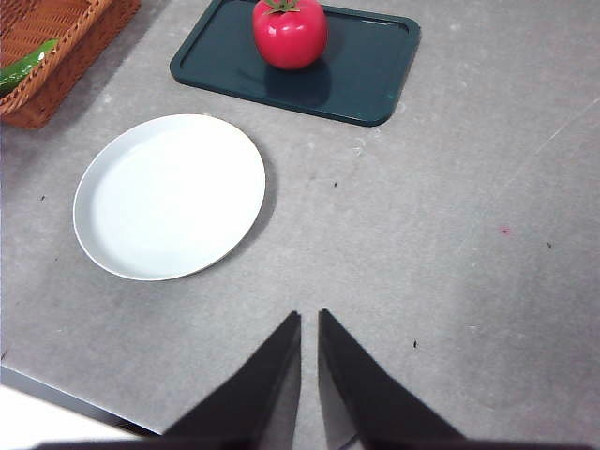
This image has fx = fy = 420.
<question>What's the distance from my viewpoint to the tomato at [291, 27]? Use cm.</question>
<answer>Roughly 43.3 cm.</answer>
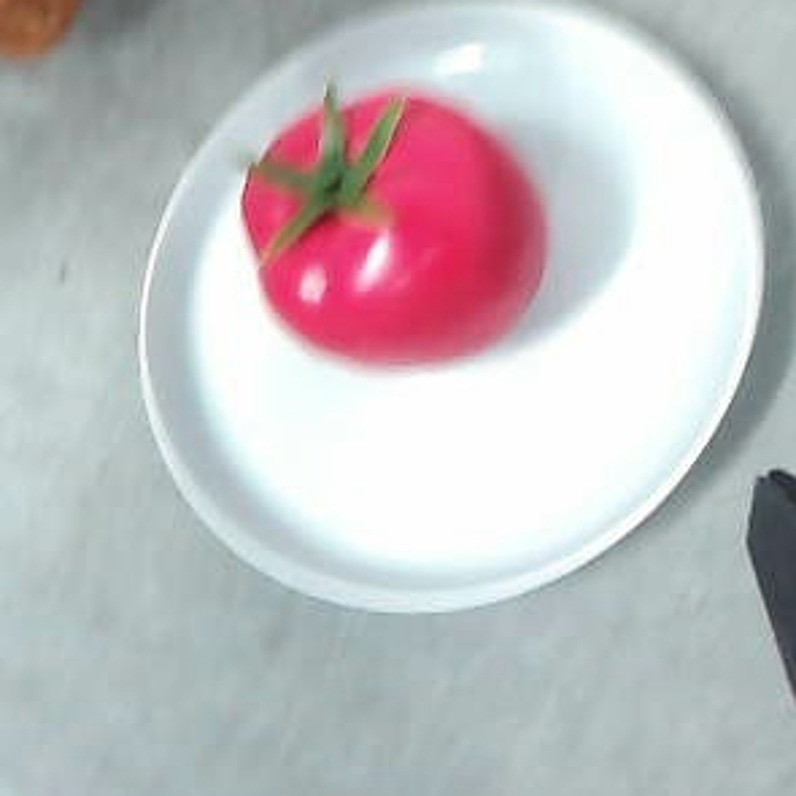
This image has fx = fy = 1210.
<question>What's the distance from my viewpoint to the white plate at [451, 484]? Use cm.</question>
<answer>Roughly 33.6 cm.</answer>
